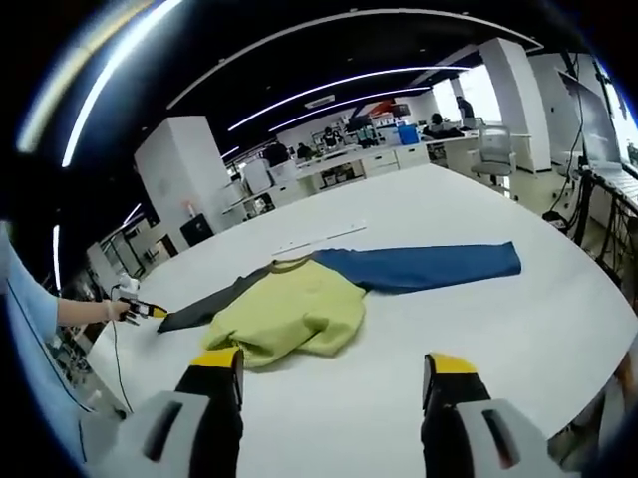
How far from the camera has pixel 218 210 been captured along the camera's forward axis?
2.66 meters

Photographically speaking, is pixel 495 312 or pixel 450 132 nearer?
pixel 495 312

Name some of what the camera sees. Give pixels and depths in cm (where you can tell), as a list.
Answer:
- table [478,329]: 20.9 cm
- garment [300,311]

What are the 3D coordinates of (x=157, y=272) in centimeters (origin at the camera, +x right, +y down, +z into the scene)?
(-134.0, 12.3, 121.3)

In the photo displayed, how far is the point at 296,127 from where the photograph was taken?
5447mm

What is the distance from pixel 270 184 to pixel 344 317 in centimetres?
242.5

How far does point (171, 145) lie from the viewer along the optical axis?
6.417 feet

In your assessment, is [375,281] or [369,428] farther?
[375,281]

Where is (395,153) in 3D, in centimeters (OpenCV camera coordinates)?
(72.9, -116.1, 210.1)

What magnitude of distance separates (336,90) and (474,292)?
6563 mm

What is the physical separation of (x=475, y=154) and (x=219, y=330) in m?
2.90

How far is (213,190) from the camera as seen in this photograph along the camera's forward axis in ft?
8.62

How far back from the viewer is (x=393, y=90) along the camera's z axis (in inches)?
188.03

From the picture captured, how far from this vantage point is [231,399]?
6.7 cm

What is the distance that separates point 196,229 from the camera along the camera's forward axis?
2353 millimetres

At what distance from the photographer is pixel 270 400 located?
225 millimetres

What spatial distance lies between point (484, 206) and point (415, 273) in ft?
1.07
